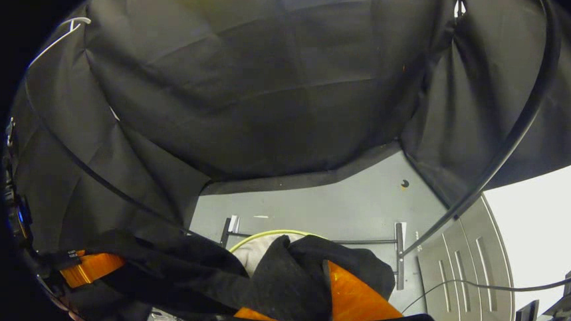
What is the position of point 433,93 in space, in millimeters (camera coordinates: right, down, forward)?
(618, -348, 711)

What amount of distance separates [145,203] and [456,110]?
1.437 meters

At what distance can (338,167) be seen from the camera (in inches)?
39.16

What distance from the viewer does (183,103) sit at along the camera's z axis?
2.438 feet

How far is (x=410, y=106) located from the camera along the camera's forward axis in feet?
2.706

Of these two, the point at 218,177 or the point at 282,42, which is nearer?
the point at 282,42

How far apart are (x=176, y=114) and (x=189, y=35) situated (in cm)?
36.0

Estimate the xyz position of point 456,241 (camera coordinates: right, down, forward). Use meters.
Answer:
(0.380, 0.205, 0.327)

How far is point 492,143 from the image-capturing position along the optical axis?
50.0 centimetres

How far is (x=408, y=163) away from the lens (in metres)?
0.897

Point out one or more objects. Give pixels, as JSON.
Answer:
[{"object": "laundry hamper", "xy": [264, 234]}, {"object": "garment", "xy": [177, 262]}, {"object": "white hanger", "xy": [61, 36]}, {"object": "white panel", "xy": [543, 229]}]

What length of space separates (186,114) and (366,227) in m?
0.889

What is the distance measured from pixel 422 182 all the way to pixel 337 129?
1.584 feet

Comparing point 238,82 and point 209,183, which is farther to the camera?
point 209,183

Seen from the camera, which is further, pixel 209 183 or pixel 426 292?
pixel 209 183

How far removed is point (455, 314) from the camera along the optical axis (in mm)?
240

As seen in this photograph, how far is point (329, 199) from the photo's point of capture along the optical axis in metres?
0.893

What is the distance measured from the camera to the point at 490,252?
0.198 meters
